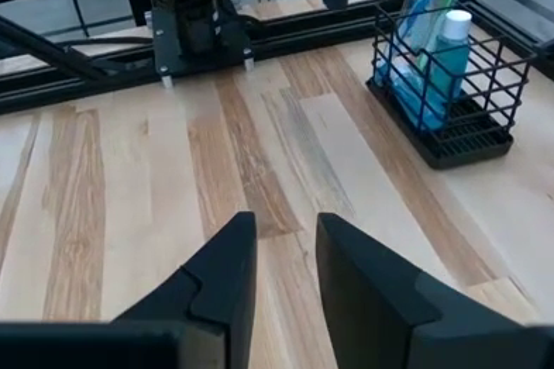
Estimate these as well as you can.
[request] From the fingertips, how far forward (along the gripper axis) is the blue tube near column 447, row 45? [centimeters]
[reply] About 34.1 centimeters, forward only.
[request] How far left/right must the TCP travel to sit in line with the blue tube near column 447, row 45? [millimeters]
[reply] Maybe 182 millimeters to the right.
